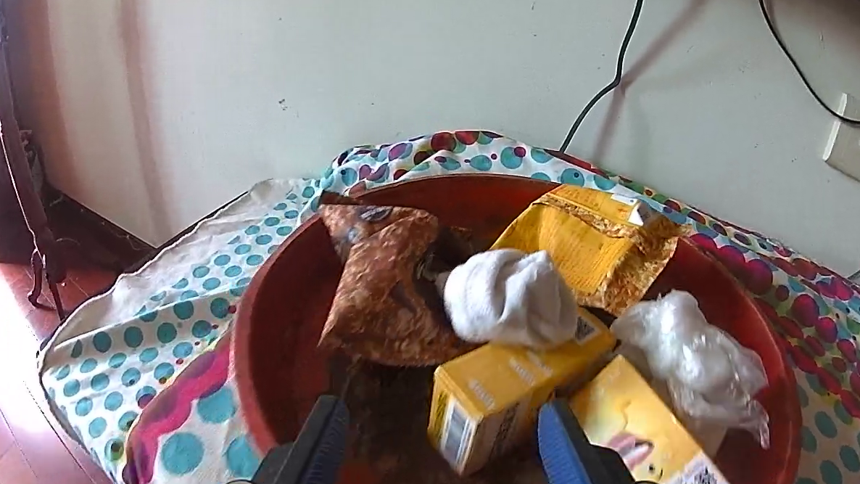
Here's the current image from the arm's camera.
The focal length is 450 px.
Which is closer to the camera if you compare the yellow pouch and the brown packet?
the brown packet

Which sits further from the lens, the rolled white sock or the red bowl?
the red bowl

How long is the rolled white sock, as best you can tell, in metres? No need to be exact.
~0.06 metres

